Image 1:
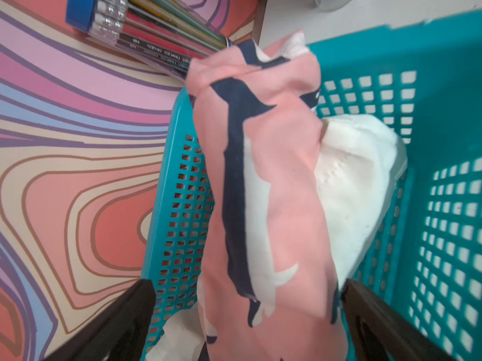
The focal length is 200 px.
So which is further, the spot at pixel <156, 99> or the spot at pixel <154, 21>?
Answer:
The spot at pixel <156, 99>.
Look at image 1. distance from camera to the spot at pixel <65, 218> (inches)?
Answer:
8.1 in.
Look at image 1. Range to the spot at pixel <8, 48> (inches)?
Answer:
6.2 in.
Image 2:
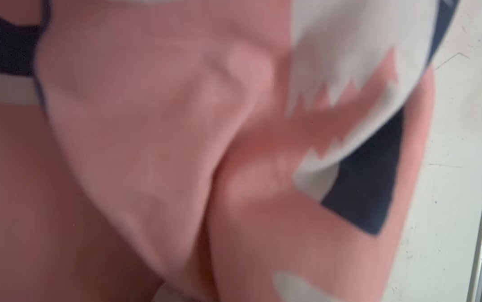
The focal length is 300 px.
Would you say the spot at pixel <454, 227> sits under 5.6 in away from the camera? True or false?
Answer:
False.
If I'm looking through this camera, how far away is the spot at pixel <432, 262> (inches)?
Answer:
7.2 in.
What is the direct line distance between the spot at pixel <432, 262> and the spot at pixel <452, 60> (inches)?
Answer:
4.7 in.
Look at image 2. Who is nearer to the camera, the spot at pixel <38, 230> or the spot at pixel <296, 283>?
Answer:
The spot at pixel <296, 283>.
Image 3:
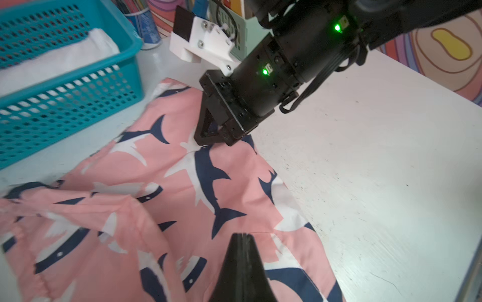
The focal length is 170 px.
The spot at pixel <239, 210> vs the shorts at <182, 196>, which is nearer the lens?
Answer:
The spot at pixel <239, 210>.
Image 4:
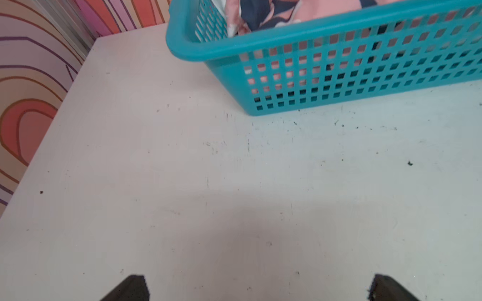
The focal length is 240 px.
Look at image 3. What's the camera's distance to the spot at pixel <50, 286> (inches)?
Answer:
7.8 in.
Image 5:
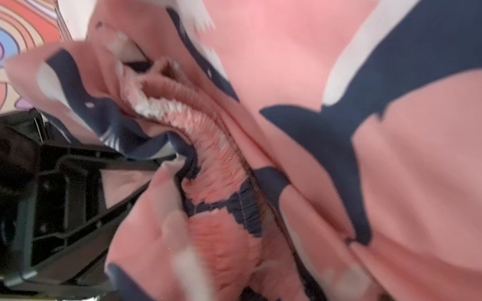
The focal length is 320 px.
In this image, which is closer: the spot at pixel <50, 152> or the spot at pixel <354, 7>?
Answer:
The spot at pixel <354, 7>.
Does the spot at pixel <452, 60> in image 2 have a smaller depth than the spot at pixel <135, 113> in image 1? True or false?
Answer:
True.
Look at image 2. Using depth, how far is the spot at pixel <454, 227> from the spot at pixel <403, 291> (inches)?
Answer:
2.1 in.
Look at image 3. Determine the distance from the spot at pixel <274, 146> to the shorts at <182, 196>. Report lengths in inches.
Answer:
6.7 in.
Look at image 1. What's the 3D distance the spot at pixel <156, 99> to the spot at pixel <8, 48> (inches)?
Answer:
4.6 in.
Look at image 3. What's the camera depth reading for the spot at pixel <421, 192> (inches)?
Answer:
10.5 in.
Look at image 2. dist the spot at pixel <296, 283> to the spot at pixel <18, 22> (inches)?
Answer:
3.5 in.
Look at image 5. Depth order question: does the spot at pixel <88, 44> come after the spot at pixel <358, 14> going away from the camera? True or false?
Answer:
True.
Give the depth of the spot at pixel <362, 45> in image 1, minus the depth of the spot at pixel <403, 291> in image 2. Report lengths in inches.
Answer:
-2.4 in.
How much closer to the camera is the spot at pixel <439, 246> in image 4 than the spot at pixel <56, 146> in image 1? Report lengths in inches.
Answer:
1.3 in.
